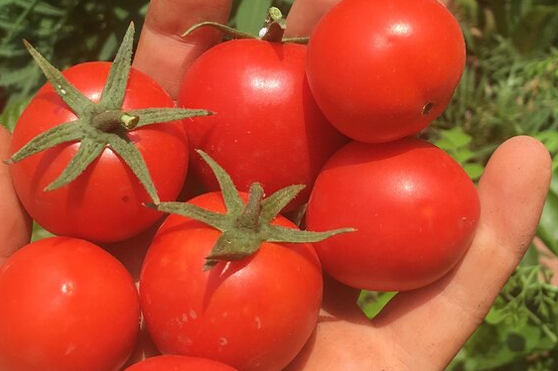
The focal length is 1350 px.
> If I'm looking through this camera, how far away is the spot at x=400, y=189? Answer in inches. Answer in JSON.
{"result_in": 10.0}
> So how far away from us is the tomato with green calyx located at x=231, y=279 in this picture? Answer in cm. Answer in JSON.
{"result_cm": 24.4}
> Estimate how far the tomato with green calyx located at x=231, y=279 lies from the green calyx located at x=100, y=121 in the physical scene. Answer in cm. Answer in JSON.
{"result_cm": 3.9}
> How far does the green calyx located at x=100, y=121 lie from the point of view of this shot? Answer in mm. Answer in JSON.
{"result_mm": 253}
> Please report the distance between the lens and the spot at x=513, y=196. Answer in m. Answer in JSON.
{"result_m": 0.272}
